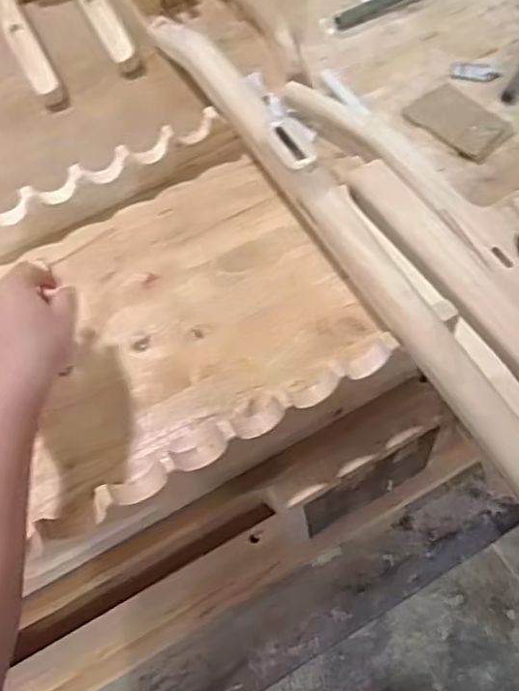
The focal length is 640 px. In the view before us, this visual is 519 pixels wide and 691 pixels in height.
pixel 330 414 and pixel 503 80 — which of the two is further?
pixel 503 80

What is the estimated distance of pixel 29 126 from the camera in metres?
0.814

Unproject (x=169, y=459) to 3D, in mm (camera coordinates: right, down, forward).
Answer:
(-66, 87, 480)

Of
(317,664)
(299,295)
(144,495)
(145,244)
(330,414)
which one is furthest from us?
(317,664)

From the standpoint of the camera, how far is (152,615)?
1.990ft

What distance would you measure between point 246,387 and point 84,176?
27.7cm

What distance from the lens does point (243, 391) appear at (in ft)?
1.839

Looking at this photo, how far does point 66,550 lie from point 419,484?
0.367 m

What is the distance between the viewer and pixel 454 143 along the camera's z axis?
921mm

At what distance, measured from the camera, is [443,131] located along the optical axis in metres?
0.938

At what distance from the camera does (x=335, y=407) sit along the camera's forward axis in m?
0.527

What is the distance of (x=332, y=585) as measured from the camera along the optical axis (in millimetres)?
633

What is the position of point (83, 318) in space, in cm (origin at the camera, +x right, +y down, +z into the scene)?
(-16.4, -2.2, 62.0)

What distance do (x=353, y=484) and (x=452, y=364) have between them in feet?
0.555

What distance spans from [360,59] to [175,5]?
0.366 m

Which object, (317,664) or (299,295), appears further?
(317,664)

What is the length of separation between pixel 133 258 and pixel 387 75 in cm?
60.0

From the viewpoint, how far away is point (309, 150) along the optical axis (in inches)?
22.42

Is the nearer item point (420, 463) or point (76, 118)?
point (420, 463)

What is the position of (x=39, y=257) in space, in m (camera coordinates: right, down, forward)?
(-0.220, -0.085, 0.672)

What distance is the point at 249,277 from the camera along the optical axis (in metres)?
0.623

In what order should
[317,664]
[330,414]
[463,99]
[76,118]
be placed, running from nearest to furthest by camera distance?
[330,414] < [76,118] < [463,99] < [317,664]

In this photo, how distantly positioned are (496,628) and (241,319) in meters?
1.024
